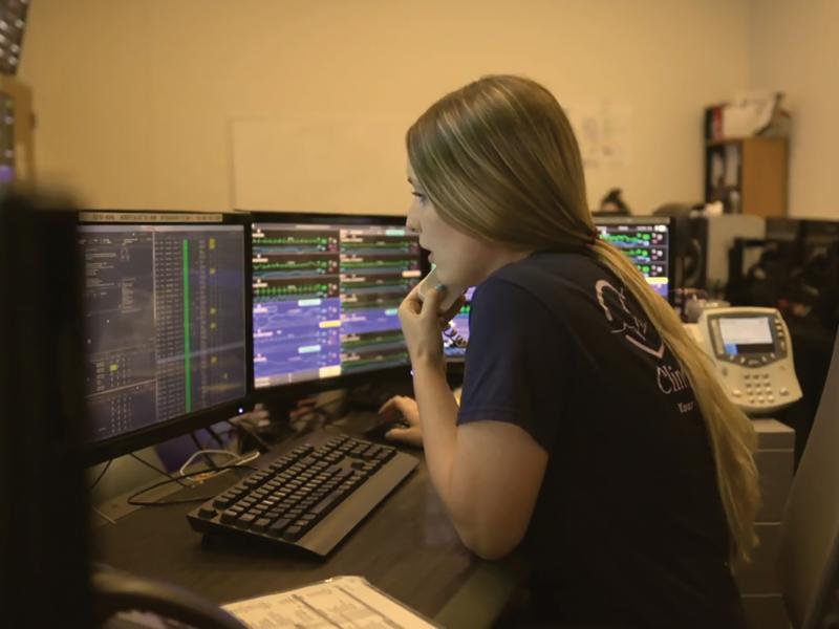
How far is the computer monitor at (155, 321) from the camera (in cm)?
122.5
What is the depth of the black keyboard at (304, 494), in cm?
118.2
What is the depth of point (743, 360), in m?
1.979
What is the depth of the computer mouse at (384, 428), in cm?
161.9
